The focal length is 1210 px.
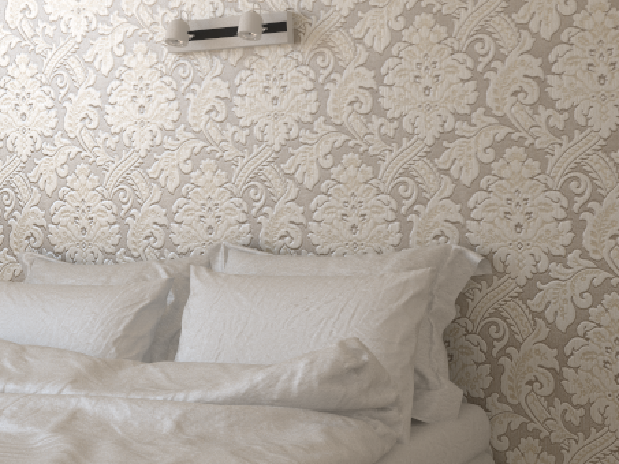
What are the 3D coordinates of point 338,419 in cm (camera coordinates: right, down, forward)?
(5, 31, 205)

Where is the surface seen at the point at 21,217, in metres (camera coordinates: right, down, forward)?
(-0.73, -0.04, 3.08)

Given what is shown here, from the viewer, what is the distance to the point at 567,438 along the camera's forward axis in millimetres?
2424

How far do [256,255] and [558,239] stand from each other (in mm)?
648

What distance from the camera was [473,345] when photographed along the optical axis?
8.22ft

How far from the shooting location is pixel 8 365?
245cm

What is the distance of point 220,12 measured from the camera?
275cm

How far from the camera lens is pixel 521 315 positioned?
8.04ft

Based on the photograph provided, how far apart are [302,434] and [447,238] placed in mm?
671

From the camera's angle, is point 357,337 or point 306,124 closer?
point 357,337

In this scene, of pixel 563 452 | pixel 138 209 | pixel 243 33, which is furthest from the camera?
pixel 138 209

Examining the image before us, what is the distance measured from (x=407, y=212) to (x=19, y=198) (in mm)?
1075

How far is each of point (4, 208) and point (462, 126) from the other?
1265mm

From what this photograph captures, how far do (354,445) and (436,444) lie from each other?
12.5 inches

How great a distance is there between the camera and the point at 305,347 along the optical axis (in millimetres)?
2285

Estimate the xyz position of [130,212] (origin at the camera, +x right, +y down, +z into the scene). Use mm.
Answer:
(-427, -49, 2907)

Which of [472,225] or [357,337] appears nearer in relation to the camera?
[357,337]

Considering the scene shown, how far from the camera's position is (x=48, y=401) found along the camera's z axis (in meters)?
2.20

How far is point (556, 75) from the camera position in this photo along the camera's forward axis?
237 centimetres

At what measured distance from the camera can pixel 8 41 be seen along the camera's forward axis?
121 inches

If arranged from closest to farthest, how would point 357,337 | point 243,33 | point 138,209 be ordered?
point 357,337 → point 243,33 → point 138,209

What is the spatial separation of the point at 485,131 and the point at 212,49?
2.25 ft

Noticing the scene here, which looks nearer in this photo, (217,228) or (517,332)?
(517,332)
